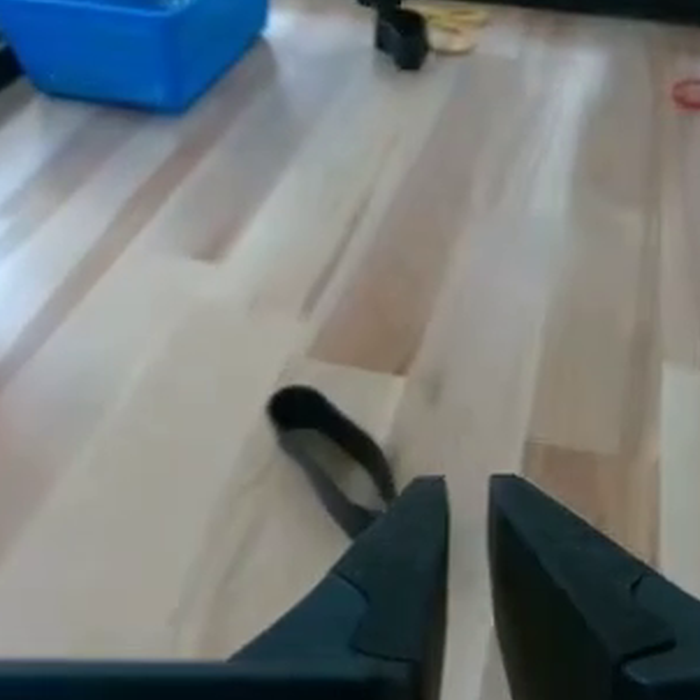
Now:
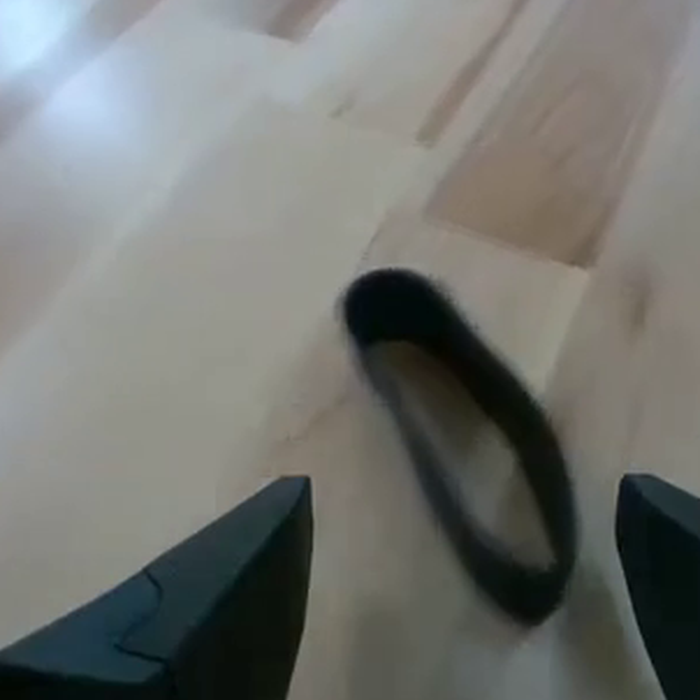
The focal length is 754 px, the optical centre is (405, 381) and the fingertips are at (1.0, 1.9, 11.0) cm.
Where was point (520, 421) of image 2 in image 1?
[373, 460]
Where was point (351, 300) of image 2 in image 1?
[273, 404]
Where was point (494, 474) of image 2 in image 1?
[361, 487]
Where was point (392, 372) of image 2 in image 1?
[300, 444]
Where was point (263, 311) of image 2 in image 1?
[218, 423]
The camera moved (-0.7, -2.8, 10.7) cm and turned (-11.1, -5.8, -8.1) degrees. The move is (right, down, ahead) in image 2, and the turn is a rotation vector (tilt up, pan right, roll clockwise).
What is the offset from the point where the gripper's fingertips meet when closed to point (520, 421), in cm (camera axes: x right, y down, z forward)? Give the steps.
In image 1: (373, 460)
Lens distortion: small
Without the rotation = (373, 460) rotated by (11.1, 5.8, 8.1) degrees = (449, 314)
Parallax in y = 314 - 421 = -107 px
Pixels from centre = 314 - 381 = -67 px
Depth = (focal length · move down - pixels from centre · move ahead) / parallax = (754 · (-2.8) - (-67) · 10.7) / (-107) = (-2111.2 - (-716.9)) / (-107) = -1394.3 / (-107) = 13.0 cm
Right of the camera = (x - centre x) · depth / focal length = (520 - 405) · 13.0 / 754 = 2.0 cm
Down from the camera = (y - centre y) · depth / focal length = (421 - 381) · 13.0 / 754 = 0.7 cm
Offset = (right, down, depth) - fingertips = (2.0, 0.7, 13.0) - (1.0, 1.9, 11.0) = (1.0, -1.2, 2.0) cm
Would closing now pinch that exact spot? no
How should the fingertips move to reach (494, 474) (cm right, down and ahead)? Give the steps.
In image 1: (361, 487)
Lens distortion: small
Without the rotation = (361, 487) rotated by (11.1, 5.8, 8.1) degrees = (433, 339)
Parallax in y = 339 - 474 = -135 px
Pixels from centre = 339 - 381 = -42 px
Depth = (focal length · move down - pixels from centre · move ahead) / parallax = (754 · (-2.8) - (-42) · 10.7) / (-135) = (-2111.2 - (-449.4)) / (-135) = -1661.8 / (-135) = 12.3 cm
Right of the camera = (x - centre x) · depth / focal length = (494 - 405) · 12.3 / 754 = 1.5 cm
Down from the camera = (y - centre y) · depth / focal length = (474 - 381) · 12.3 / 754 = 1.5 cm
Offset = (right, down, depth) - fingertips = (1.5, 1.5, 12.3) - (1.0, 1.9, 11.0) = (0.5, -0.4, 1.3) cm
Would closing now pinch that exact spot? maybe
